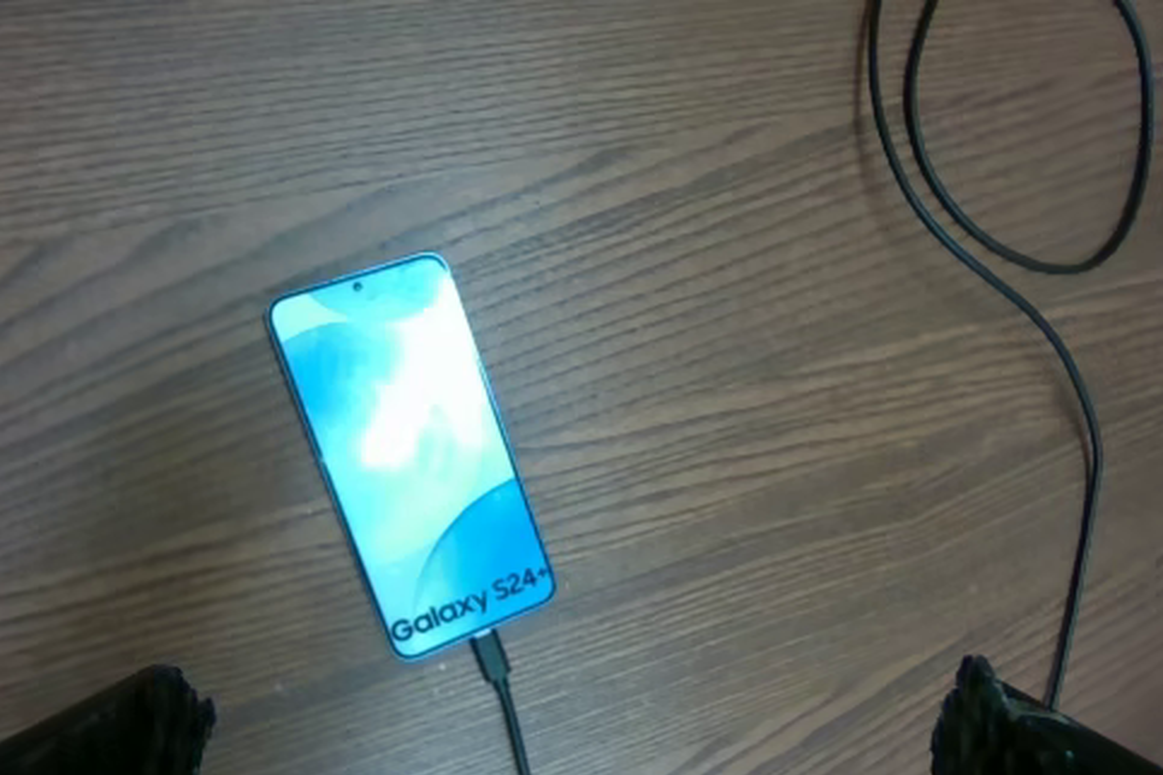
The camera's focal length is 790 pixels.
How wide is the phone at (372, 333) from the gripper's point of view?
2.9 inches.

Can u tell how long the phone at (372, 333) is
6.2 inches.

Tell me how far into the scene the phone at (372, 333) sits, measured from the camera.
12.4 inches.

